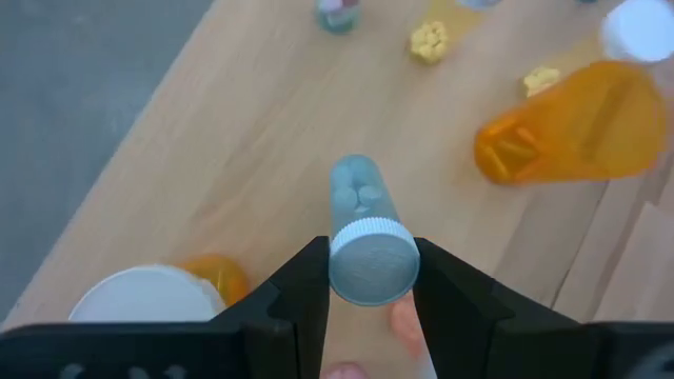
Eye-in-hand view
Q: How long would a straight line from the small blue bottle located at (357, 195) to pixel (648, 150) be in cm?
A: 10.8
Q: How long would a straight line from pixel (489, 174) to pixel (205, 301) be in cm?
A: 14.5
Q: How long would a straight line from pixel (184, 66) to pixel (512, 59) be in cm?
A: 17.1
